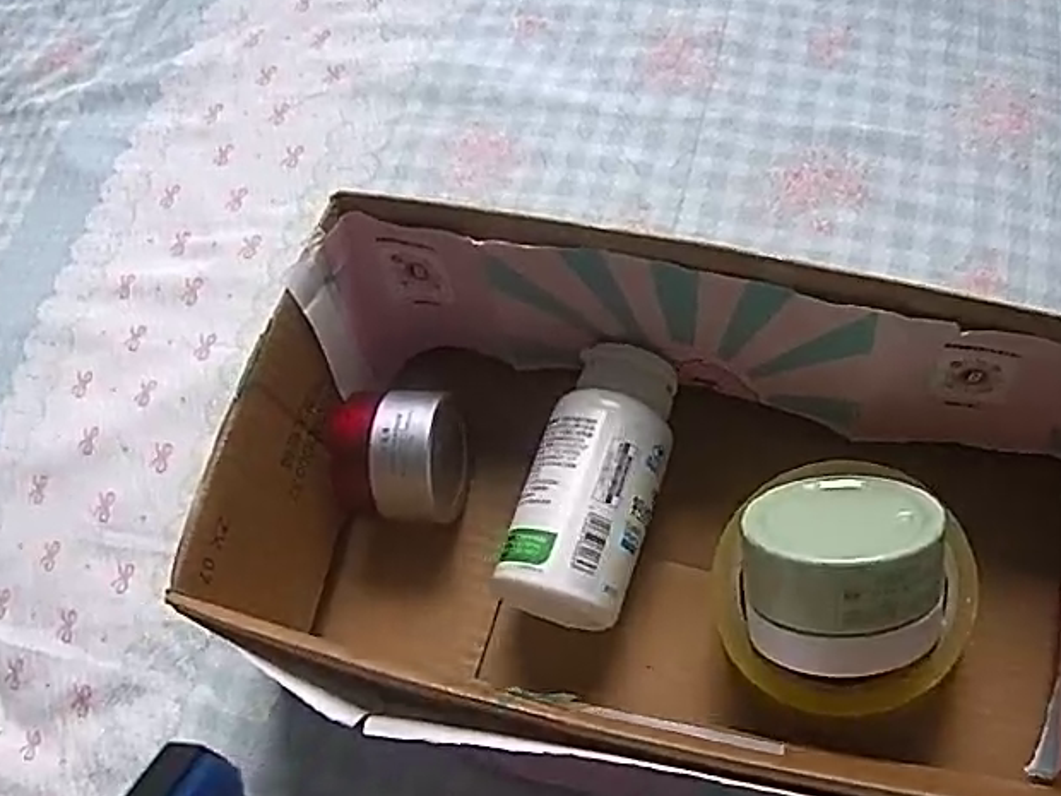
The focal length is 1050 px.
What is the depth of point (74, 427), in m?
0.467
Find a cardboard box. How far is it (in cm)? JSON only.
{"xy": [389, 630], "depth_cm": 41.3}
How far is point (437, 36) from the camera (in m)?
0.550
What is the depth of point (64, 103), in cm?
57.2
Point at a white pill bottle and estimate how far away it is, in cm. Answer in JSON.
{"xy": [579, 521], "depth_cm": 37.6}
